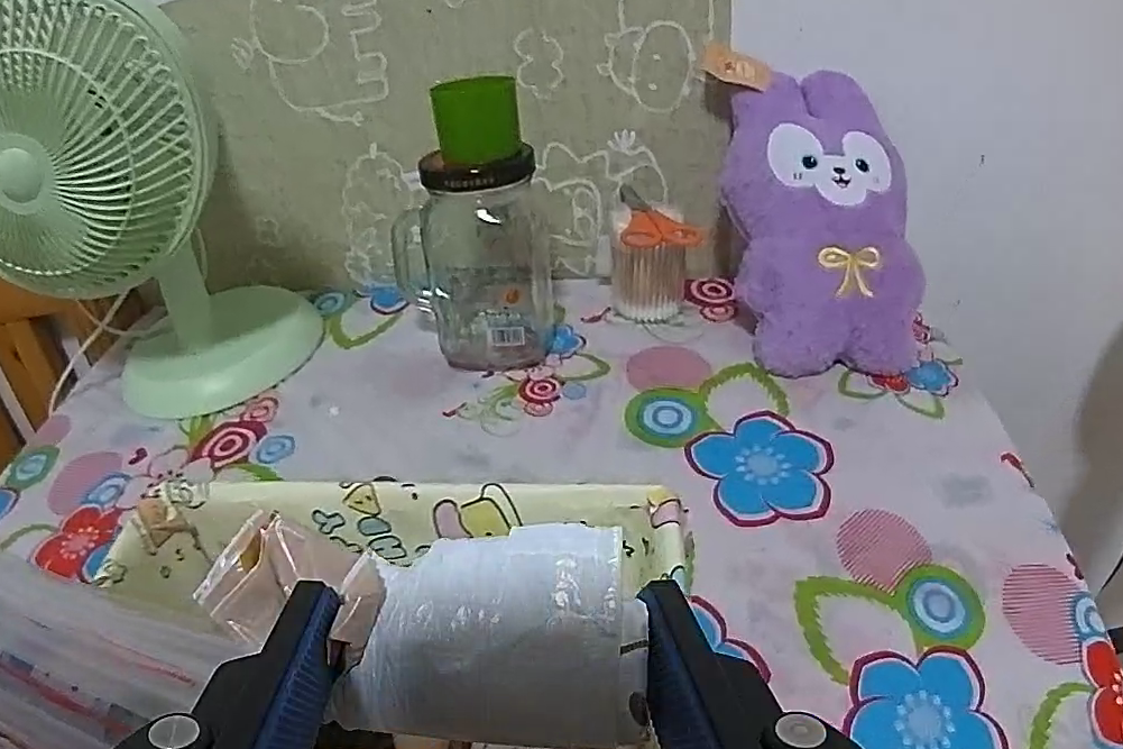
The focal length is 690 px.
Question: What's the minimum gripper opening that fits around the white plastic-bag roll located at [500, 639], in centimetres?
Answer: ~4.4 cm.

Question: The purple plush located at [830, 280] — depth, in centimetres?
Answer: ~38.8 cm.

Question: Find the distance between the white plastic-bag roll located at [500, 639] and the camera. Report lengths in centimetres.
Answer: ~10.3 cm.

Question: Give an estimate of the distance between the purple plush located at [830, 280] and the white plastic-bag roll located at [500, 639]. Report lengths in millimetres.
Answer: ~376 mm.

